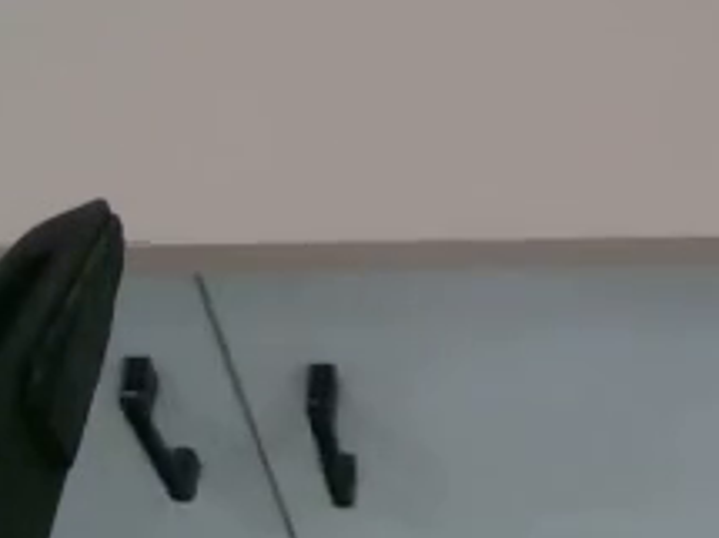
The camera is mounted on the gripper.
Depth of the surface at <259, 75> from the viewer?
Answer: 44.1 centimetres.
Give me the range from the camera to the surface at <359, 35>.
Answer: 45.1 centimetres.
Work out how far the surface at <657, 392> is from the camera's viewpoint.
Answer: 45.5 centimetres.
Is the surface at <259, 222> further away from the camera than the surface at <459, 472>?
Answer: Nope.
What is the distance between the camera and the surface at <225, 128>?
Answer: 42.3 centimetres.
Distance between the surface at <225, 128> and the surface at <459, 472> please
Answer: 21.0 centimetres.
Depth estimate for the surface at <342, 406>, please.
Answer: 48.5 centimetres.
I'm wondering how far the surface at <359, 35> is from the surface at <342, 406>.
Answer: 15.9 centimetres.
